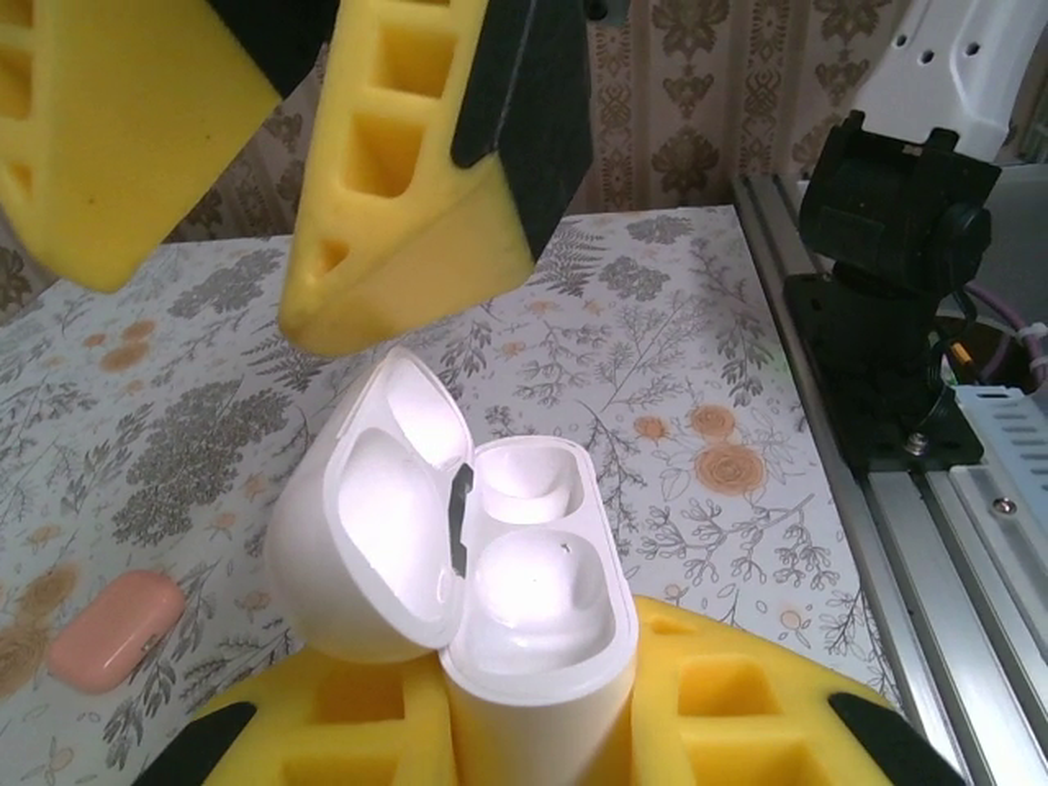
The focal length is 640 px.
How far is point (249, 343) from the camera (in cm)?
53.3
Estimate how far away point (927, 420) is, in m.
0.366
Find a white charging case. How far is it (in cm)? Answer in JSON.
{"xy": [413, 541], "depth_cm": 6.8}
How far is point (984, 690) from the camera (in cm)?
26.1
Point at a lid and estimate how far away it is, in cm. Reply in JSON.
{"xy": [369, 560], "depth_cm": 5.9}
